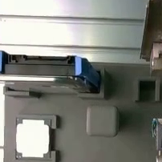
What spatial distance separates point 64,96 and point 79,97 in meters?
0.027

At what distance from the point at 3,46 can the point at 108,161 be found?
0.719 ft

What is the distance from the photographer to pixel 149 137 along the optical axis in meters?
0.421

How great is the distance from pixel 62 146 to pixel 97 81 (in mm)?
112

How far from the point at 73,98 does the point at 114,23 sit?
0.118 m

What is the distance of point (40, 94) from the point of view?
450mm

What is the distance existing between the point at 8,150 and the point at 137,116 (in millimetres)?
184

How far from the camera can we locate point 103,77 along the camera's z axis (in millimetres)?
403

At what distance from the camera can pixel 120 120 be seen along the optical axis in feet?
1.413

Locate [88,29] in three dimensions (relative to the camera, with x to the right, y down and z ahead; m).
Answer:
(0.012, -0.071, 0.460)

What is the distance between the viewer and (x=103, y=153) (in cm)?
42.9

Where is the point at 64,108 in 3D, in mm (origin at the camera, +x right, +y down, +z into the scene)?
(-22, 39, 446)

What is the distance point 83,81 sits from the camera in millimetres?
315

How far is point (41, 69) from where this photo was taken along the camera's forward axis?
301mm

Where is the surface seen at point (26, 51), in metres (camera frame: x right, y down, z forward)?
(-0.073, -0.039, 0.474)

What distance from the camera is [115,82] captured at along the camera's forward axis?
0.439 metres

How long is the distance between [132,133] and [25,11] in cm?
22.7

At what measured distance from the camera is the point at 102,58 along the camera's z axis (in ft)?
1.483
